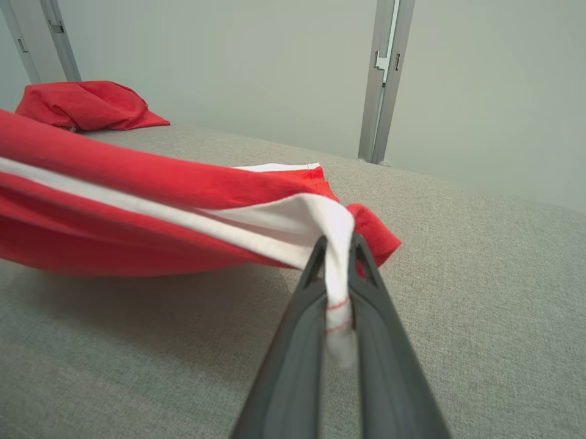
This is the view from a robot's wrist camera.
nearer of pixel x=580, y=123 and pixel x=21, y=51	Pixel x=580, y=123.
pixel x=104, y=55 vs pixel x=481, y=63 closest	Pixel x=481, y=63.
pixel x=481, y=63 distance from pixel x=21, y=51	109.4 cm.
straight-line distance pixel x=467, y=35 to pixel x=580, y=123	28.1 cm.
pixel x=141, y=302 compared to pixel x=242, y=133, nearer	Pixel x=141, y=302.
